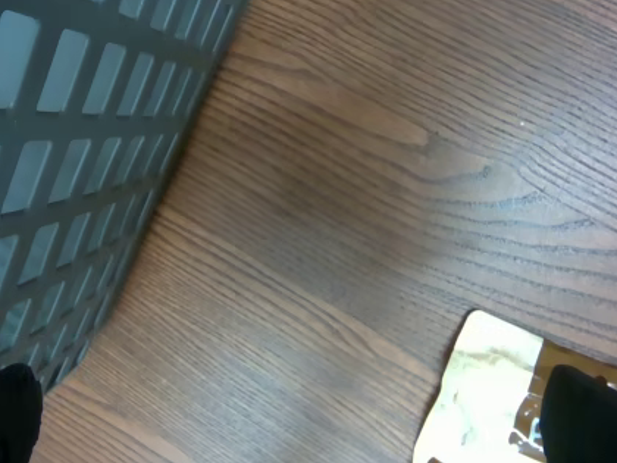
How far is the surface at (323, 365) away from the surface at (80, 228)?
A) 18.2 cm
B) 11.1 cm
A) 18.2 cm

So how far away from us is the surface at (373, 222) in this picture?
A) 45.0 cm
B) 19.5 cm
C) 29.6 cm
C) 29.6 cm

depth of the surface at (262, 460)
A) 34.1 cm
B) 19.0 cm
A) 34.1 cm

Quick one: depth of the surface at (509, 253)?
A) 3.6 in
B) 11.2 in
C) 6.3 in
B) 11.2 in

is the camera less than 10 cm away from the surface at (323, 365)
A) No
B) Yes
A) No

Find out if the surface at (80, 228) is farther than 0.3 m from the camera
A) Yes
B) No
B) No

